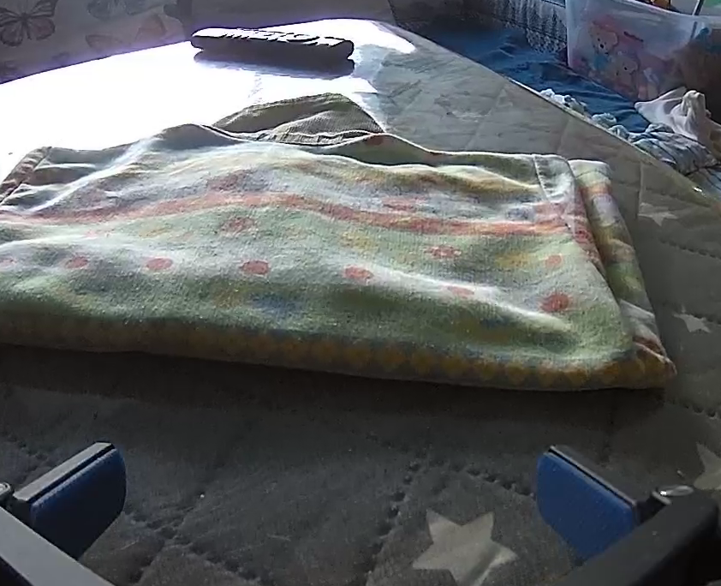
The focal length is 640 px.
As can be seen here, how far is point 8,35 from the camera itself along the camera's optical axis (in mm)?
1474

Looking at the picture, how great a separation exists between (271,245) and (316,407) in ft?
0.224

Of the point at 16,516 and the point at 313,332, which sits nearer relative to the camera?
the point at 16,516

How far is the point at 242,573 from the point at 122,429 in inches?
2.72

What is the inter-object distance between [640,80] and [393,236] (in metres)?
1.327

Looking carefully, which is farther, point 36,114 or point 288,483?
point 36,114

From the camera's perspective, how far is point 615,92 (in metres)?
1.388

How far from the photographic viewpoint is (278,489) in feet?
0.588

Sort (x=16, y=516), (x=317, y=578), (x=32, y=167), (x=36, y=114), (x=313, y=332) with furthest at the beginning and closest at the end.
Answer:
(x=36, y=114), (x=32, y=167), (x=313, y=332), (x=317, y=578), (x=16, y=516)

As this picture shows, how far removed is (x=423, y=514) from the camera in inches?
6.74

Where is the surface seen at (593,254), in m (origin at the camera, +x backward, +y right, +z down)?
(-0.242, 0.093, -0.016)

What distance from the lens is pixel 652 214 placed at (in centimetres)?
30.6

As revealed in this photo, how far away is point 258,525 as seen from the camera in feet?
0.554

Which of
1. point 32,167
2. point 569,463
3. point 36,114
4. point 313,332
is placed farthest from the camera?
point 36,114

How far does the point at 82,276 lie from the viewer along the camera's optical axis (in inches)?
8.98

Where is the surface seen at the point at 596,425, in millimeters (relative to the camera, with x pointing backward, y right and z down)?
(-196, 78, 43)

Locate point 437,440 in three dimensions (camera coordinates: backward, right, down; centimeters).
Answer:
(-19.4, 2.4, 4.6)

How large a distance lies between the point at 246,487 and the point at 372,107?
0.309 m

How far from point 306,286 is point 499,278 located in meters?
0.075

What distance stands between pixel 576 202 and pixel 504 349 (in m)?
0.104

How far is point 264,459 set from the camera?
18.8 cm

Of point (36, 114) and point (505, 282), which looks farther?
point (36, 114)

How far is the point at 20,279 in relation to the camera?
22.6 cm
